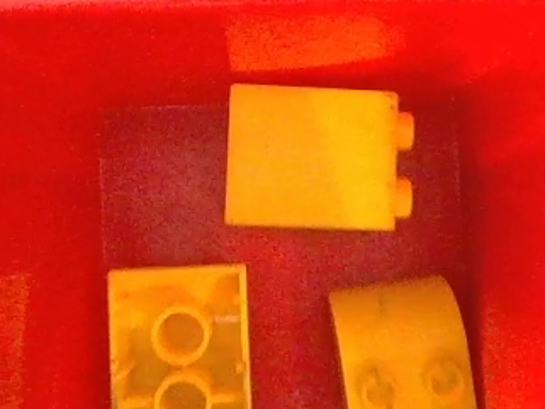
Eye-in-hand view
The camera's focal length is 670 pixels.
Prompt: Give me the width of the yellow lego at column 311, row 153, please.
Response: 38 mm wide.

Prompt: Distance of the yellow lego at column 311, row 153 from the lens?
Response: Approximately 151 mm.

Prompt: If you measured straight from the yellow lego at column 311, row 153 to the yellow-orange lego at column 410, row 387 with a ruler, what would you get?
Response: ~63 mm

